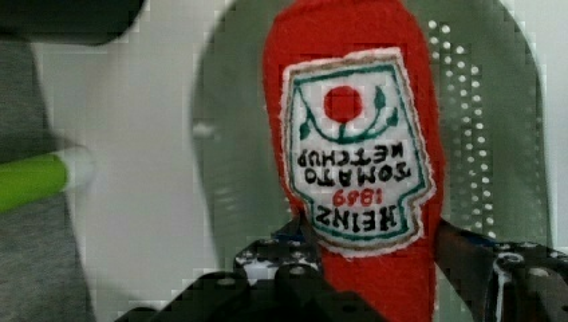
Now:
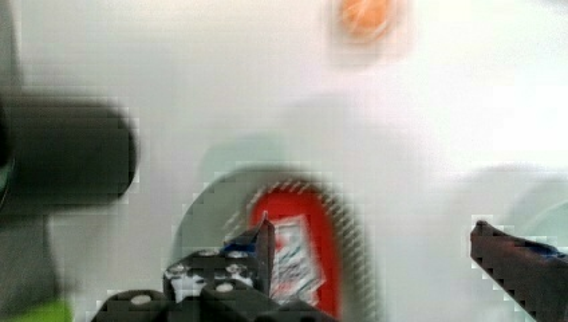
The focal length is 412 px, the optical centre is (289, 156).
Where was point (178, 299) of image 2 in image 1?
on the gripper
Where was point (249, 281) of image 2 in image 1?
on the gripper
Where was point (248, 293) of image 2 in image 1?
on the gripper
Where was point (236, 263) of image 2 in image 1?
on the gripper
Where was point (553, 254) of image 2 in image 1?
on the gripper
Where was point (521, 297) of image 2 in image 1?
on the gripper
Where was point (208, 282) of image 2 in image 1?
on the gripper
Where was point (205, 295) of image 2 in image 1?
on the gripper
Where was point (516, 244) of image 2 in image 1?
on the gripper
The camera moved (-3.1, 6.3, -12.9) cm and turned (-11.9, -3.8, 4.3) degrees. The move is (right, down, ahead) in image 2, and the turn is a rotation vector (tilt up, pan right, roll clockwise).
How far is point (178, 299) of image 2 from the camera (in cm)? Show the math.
In image 1: it moves with the camera, so can't triangulate
Depth by eye ≈ 10.2 cm
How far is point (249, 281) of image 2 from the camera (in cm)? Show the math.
In image 1: it moves with the camera, so can't triangulate
Depth by eye ≈ 10.9 cm
